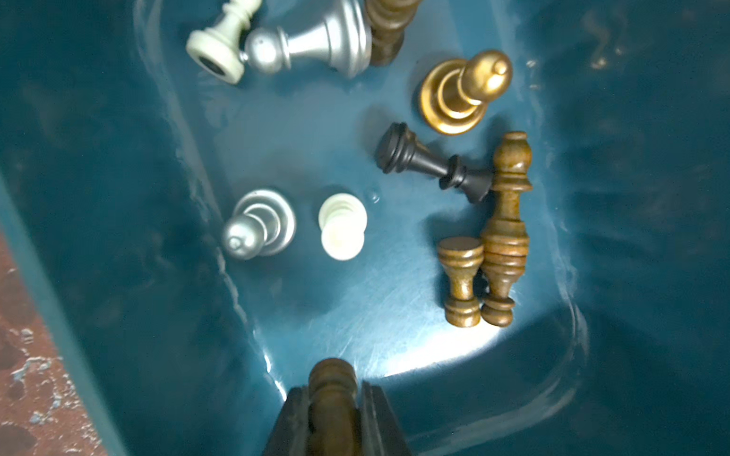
The spot at pixel <370, 99> is how far from the spot at pixel <474, 303>? Use centimetres. Answer in JSON.
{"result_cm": 8.5}
The spot at pixel <127, 334> is how far from the spot at pixel <3, 204>? Use centimetres. Answer in JSON.
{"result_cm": 4.0}
The spot at pixel <437, 417> is how far from the spot at pixel <575, 361>? Use centimetres. Answer in JSON.
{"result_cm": 6.2}
Work out how far the spot at pixel <474, 303> is from the camera's viewpoint. Use centimetres. Answer in JSON.
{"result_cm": 13.0}
Which one is farther, camera-wise: the spot at pixel <3, 204> or the spot at pixel <437, 417>? Answer in JSON.
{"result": "spot at pixel <437, 417>"}
